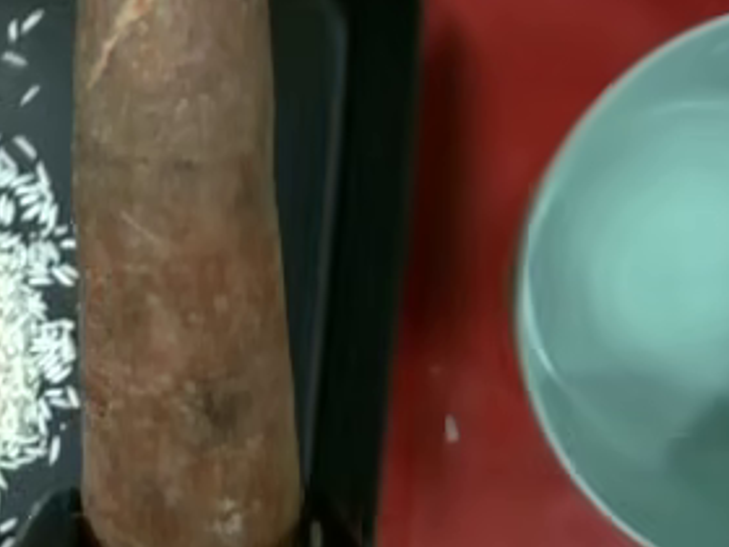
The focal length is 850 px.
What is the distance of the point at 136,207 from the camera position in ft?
0.249

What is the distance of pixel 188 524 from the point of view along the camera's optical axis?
7.7cm

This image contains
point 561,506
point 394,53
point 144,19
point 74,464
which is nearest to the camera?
point 144,19

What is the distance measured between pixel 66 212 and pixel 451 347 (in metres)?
0.103

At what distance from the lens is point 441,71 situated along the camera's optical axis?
21.6 centimetres

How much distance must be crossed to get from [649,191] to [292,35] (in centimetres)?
9.6

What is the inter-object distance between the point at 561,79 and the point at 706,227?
0.051 metres

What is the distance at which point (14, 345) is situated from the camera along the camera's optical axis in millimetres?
204

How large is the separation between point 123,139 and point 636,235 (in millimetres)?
174

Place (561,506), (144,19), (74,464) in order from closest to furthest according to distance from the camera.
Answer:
(144,19)
(74,464)
(561,506)

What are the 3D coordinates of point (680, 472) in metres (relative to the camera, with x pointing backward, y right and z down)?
(-0.232, 0.077, 0.050)

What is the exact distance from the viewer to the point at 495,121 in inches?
8.63

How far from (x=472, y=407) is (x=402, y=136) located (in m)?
0.079

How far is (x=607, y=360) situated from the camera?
228 millimetres

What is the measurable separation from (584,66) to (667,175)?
3.4 cm

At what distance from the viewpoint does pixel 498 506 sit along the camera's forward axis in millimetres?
229

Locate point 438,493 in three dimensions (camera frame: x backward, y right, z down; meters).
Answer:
(-0.227, 0.018, 0.056)

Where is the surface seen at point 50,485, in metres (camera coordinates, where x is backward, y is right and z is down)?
(-0.211, -0.082, 0.056)

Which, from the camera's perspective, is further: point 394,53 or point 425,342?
point 425,342

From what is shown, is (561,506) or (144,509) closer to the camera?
(144,509)

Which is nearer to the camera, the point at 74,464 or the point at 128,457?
the point at 128,457

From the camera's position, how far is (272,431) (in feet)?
0.268

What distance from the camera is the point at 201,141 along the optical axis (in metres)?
0.076
